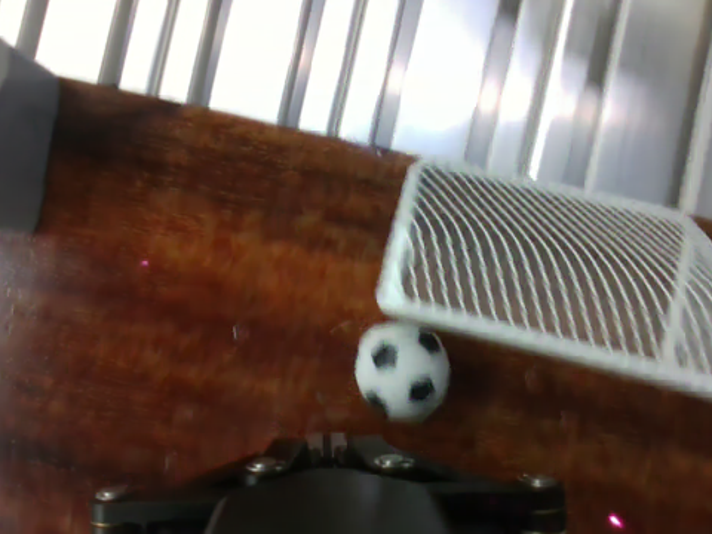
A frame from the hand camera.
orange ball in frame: no
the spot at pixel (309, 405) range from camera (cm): 27.5
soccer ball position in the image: (402, 370)
